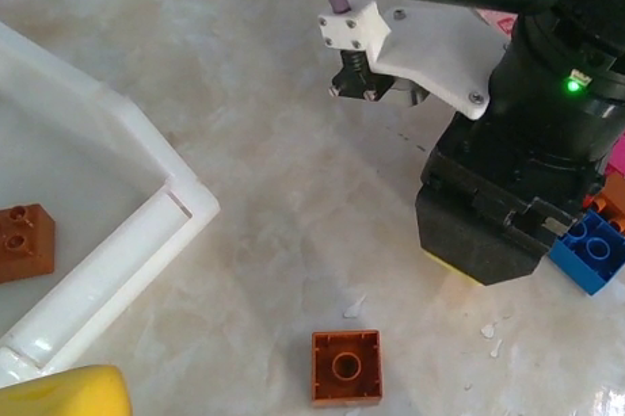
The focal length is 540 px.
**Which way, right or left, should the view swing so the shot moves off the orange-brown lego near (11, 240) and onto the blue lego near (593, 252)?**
right

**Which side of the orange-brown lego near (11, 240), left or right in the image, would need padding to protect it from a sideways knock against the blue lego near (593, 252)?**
right

